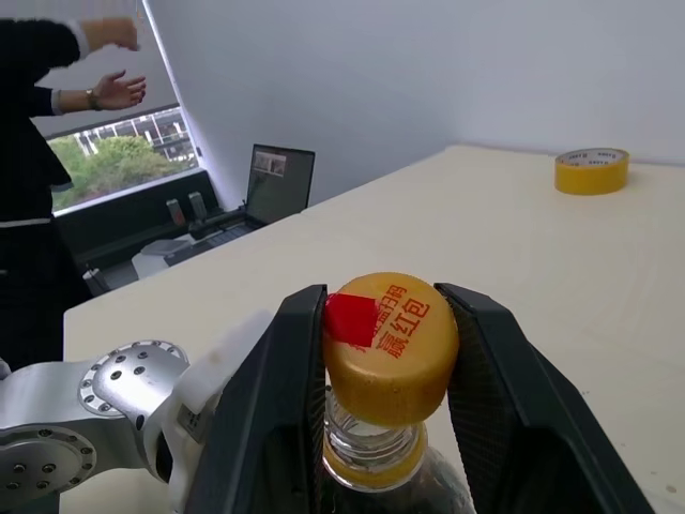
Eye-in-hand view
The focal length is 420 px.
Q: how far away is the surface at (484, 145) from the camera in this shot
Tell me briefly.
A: From the lens, the surface at (484, 145) is about 793 mm away.
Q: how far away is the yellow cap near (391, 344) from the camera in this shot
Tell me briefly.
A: From the lens, the yellow cap near (391, 344) is about 78 mm away.
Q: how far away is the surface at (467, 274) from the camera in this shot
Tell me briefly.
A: From the lens, the surface at (467, 274) is about 445 mm away.
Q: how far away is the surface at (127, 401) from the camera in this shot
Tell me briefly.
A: From the lens, the surface at (127, 401) is about 214 mm away.
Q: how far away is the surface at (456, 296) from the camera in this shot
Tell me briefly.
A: From the lens, the surface at (456, 296) is about 87 mm away.
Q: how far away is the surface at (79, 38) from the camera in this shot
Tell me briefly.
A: From the lens, the surface at (79, 38) is about 863 mm away.
